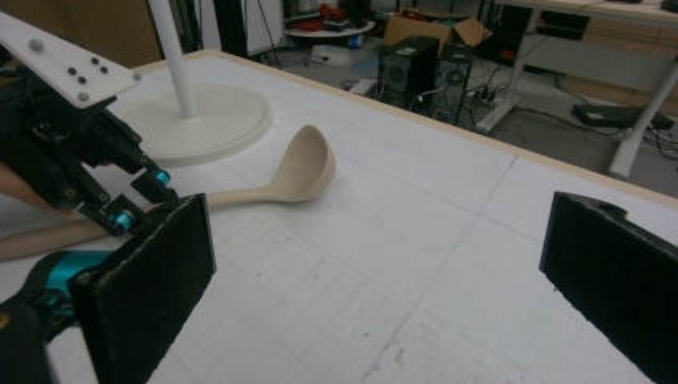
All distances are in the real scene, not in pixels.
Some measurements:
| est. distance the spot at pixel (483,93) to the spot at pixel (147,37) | 75.4 inches. |
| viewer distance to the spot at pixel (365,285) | 10.3 inches. |
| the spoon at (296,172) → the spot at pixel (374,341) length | 6.8 inches. |
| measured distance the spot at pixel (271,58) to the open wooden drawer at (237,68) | Open wooden drawer not visible. |
